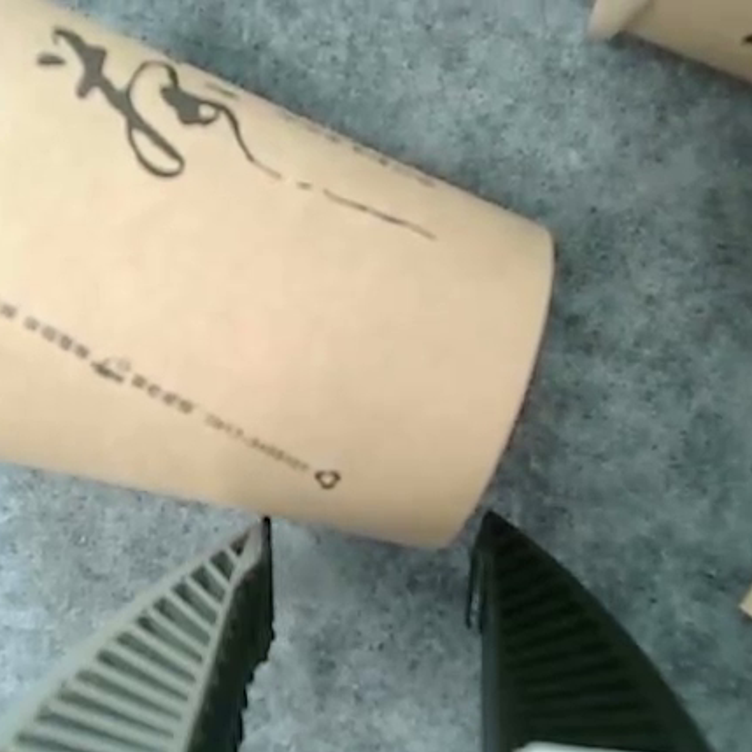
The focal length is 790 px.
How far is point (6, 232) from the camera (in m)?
0.090
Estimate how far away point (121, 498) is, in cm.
15.8
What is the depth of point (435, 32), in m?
0.154
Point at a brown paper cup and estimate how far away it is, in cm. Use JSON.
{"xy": [85, 262], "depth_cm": 9.2}
